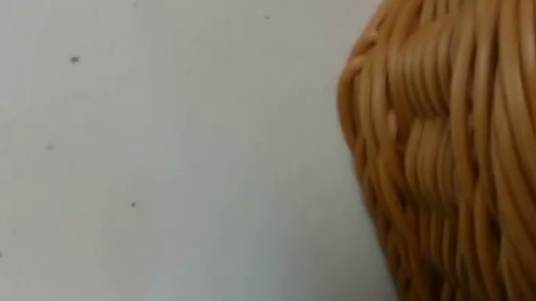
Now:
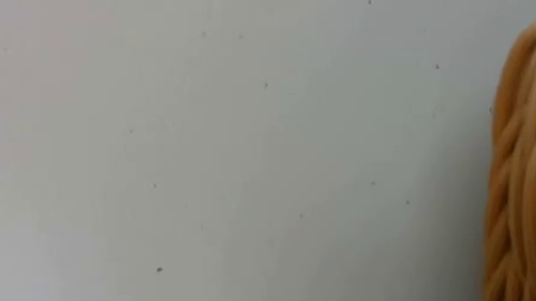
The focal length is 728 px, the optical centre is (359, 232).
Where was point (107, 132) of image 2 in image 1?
out of view
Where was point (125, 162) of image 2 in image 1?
out of view
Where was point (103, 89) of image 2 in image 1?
out of view
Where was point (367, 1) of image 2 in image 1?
out of view
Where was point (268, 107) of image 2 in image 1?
out of view
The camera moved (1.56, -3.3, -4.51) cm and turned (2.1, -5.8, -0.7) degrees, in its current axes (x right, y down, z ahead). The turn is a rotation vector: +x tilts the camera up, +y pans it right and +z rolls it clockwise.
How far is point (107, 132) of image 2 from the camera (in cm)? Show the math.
In image 1: out of view, so can't triangulate
Depth by eye: about 16.4 cm
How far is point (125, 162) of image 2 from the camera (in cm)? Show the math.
In image 1: out of view, so can't triangulate
Depth by eye: about 16.8 cm
